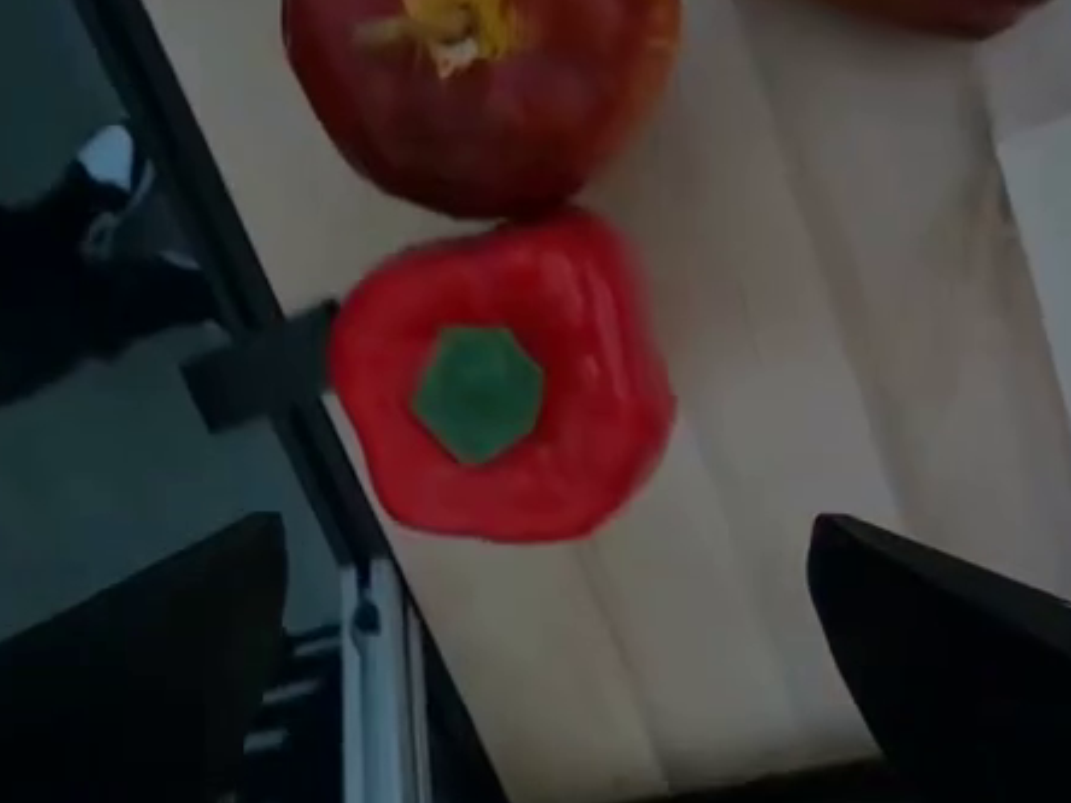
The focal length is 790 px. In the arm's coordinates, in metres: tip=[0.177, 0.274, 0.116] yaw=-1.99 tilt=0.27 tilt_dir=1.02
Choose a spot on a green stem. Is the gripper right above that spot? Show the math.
Green stem: at (500, 406)
Where the gripper would land: (597, 439)
Error right in the image ≈ -0.019 m
Error up in the image ≈ 0.005 m
Image right, in the arm's axes = (cos(yaw), sin(yaw)) = (cos(-1.99), sin(-1.99)) = (-0.407, -0.913)
Image up, in the arm's axes = (-sin(yaw), cos(yaw)) = (0.913, -0.407)
Move = error right · image right + error up · image up = -0.019 · (-0.407, -0.913) + 0.005 · (0.913, -0.407) = (0.012, 0.015) m
New position = tip + move = (0.177, 0.274) + (0.012, 0.015) = (0.189, 0.289) m
Length of the move = √(0.012² + 0.015²) = 0.019 m
Lined up (within 0.02 m)? 0.019 < 0.02, so yes
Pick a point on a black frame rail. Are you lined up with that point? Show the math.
Black frame rail: at (271, 370)
Where the gripper would land: (597, 439)
Error right in the image ≈ -0.108 m
Error up in the image ≈ -0.013 m (as if seen from straight overhead; perspective puts the point's pixel above the landing spot)
Image right, in the arm's axes = (cos(yaw), sin(yaw)) = (cos(-1.99), sin(-1.99)) = (-0.407, -0.913)
Image up, in the arm's axes = (-sin(yaw), cos(yaw)) = (0.913, -0.407)
Move = error right · image right + error up · image up = -0.108 · (-0.407, -0.913) + (-0.013) · (0.913, -0.407) = (0.032, 0.104) m
New position = tip + move = (0.177, 0.274) + (0.032, 0.104) = (0.209, 0.378) m
Length of the move = √(0.032² + 0.104²) = 0.109 m
Lined up (within 0.02 m)? 0.109 ≥ 0.02, so no
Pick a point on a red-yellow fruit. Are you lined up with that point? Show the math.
Red-yellow fruit: at (481, 71)
Where the gripper would land: (597, 439)
Error right in the image ≈ -0.022 m
Error up in the image ≈ 0.065 m
Image right, in the arm's axes = (cos(yaw), sin(yaw)) = (cos(-1.99), sin(-1.99)) = (-0.407, -0.913)
Image up, in the arm's axes = (-sin(yaw), cos(yaw)) = (0.913, -0.407)
Move = error right · image right + error up · image up = -0.022 · (-0.407, -0.913) + 0.065 · (0.913, -0.407) = (0.068, -0.006) m
New position = tip + move = (0.177, 0.274) + (0.068, -0.006) = (0.245, 0.268) m
Length of the move = √(0.068² + (-0.006)²) = 0.068 m
Lined up (within 0.02 m)? 0.068 ≥ 0.02, so no
